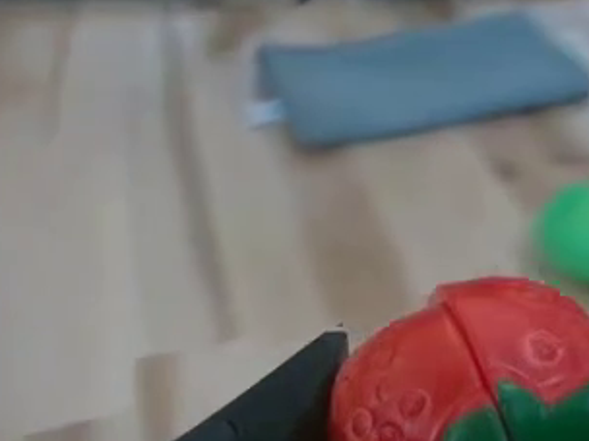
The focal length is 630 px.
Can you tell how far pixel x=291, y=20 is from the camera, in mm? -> Estimated at 536 mm.
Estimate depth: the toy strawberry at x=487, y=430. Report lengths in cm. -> 7.0 cm or so.
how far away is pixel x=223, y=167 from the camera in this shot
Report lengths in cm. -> Roughly 39.0 cm from the viewpoint.
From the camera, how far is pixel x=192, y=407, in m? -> Maybe 0.271 m.
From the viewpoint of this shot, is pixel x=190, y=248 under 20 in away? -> yes
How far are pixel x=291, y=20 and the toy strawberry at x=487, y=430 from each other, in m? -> Somewhere around 0.504 m.
